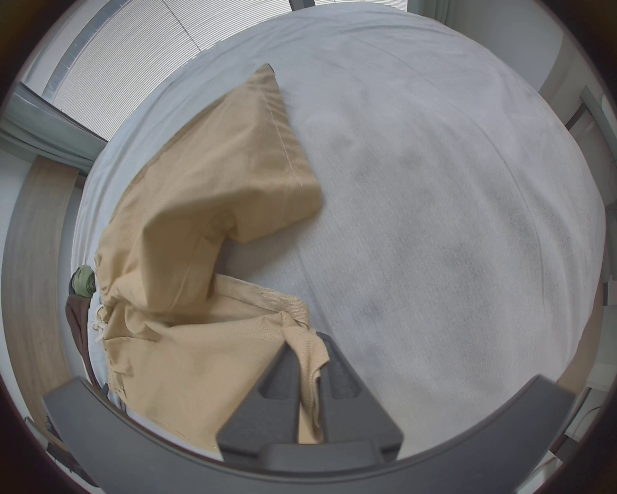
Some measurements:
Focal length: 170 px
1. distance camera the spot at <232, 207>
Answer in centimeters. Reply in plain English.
Approximately 9.8 centimeters.
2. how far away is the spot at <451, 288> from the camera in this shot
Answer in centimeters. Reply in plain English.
9.3 centimeters or so.
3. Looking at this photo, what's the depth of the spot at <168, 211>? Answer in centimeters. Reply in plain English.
About 7.7 centimeters from the camera.
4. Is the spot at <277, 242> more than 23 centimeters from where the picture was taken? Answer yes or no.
no
